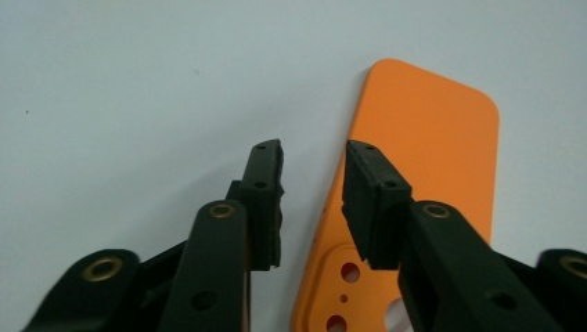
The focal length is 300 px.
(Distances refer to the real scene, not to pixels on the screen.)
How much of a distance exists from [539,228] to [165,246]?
184mm

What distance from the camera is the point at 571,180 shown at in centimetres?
16.8

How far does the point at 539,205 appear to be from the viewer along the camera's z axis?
160 millimetres

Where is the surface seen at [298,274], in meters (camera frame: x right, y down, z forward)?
(0.002, 0.047, 0.131)

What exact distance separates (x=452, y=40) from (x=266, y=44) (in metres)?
0.121

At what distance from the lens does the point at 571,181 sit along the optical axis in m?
0.168

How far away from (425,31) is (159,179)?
0.602ft

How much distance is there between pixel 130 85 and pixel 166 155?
4.4 centimetres

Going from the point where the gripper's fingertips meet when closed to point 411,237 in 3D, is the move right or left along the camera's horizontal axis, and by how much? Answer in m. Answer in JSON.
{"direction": "right", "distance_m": 0.019}

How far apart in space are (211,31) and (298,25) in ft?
0.169

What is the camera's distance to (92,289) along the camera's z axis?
54mm

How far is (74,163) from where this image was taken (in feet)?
0.438

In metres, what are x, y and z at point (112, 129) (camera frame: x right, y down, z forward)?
(-0.086, -0.018, 0.142)

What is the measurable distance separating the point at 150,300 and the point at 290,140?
10.4 centimetres

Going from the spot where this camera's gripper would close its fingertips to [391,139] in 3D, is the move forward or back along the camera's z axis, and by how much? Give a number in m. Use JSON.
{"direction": "forward", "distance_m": 0.036}

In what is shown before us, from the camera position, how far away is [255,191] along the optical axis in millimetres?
77

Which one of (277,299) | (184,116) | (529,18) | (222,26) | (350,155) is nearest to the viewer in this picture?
(350,155)

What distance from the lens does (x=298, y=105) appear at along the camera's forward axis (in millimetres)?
161

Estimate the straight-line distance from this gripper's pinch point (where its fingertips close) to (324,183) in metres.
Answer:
0.036

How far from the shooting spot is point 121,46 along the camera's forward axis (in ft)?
0.520

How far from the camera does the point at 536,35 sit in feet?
0.681

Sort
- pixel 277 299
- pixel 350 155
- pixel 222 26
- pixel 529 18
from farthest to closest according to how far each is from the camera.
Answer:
pixel 529 18
pixel 222 26
pixel 277 299
pixel 350 155

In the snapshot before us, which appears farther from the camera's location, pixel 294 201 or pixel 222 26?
pixel 222 26

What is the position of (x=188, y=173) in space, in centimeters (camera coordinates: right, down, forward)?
(-4.9, 0.3, 14.0)

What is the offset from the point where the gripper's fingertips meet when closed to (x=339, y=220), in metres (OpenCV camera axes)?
(0.010, 0.021, 0.018)

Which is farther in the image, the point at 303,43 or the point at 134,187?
the point at 303,43

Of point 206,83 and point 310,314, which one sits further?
point 206,83
